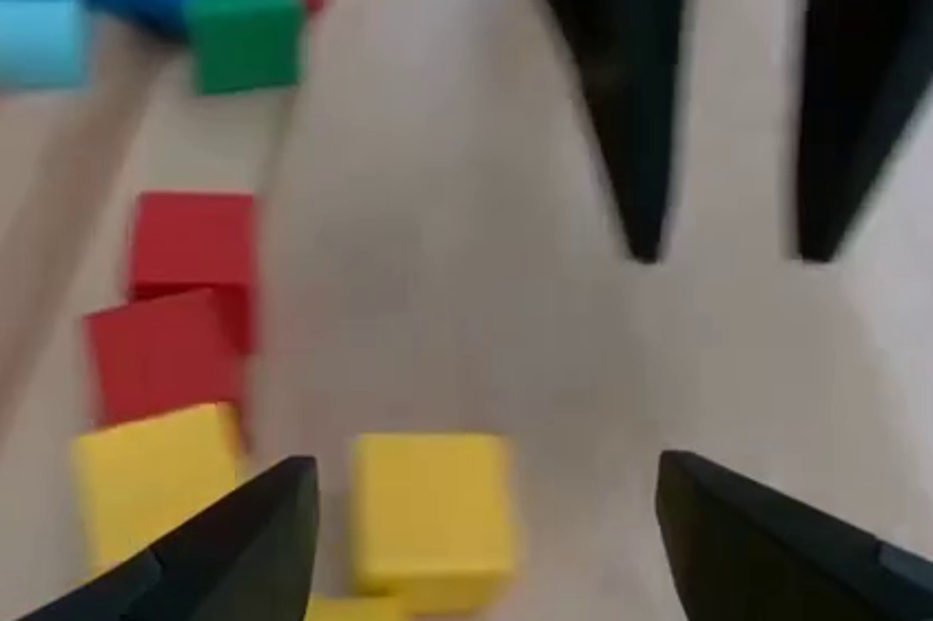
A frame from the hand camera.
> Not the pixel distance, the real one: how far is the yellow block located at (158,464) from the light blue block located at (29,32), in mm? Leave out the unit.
173
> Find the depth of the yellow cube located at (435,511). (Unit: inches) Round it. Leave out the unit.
6
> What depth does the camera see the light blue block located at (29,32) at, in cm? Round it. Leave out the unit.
23
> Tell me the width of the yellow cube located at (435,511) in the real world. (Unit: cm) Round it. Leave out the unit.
3
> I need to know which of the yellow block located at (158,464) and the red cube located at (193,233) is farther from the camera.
red cube
